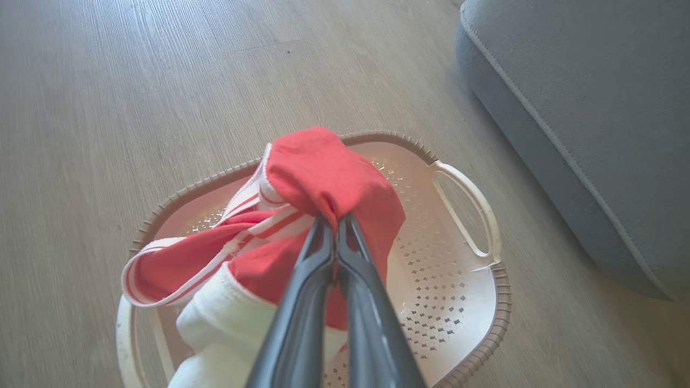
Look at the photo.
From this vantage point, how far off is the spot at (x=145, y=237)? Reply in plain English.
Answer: Roughly 200 millimetres.
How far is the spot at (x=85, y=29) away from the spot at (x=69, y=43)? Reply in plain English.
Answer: Just about 39 millimetres.
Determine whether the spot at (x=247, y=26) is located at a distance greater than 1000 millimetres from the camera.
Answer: Nope.
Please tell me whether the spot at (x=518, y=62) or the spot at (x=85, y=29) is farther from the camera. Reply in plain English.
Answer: The spot at (x=85, y=29), by depth.
